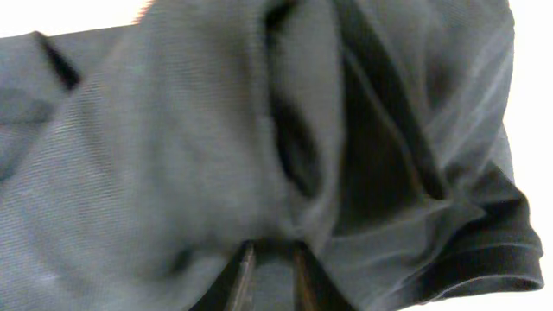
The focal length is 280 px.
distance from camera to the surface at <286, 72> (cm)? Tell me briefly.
The camera depth at the surface at <286, 72> is 8.9 centimeters.

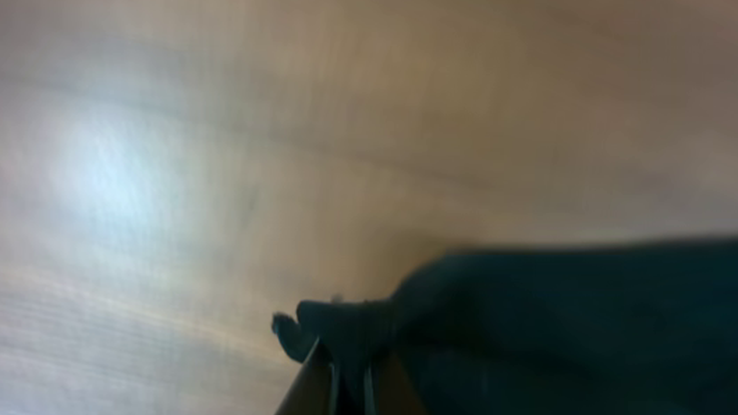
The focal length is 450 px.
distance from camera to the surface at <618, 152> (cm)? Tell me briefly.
The camera depth at the surface at <618, 152> is 35.1 centimeters.

